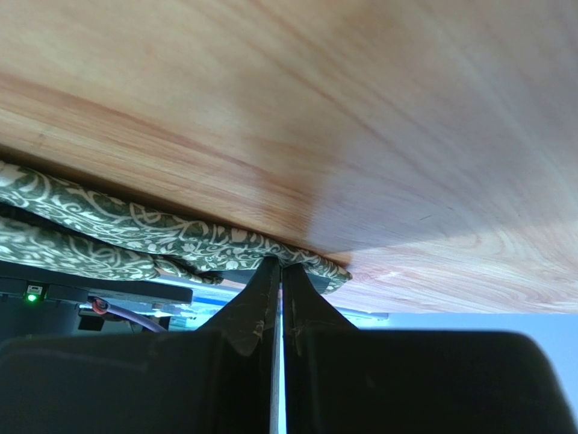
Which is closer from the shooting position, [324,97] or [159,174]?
[324,97]

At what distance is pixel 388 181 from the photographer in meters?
0.075

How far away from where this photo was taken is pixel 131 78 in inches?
1.97

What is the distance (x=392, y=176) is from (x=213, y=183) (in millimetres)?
38

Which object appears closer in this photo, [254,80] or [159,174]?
[254,80]

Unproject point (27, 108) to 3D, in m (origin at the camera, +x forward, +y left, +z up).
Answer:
(0.060, 0.041, 0.017)

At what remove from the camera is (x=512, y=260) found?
0.419ft

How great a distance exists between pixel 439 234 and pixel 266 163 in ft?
0.195

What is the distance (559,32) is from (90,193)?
3.47 inches

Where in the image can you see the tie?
(85, 213)

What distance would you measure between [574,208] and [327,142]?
2.22 inches

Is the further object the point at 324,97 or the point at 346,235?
the point at 346,235

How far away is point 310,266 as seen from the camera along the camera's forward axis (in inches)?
5.44

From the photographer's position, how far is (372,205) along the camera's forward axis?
0.089 metres

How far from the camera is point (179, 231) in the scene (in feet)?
0.337

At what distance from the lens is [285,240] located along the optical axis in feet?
0.425

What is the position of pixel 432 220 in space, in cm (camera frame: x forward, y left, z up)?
(9.6, -3.5, -0.1)

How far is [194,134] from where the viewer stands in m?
0.063
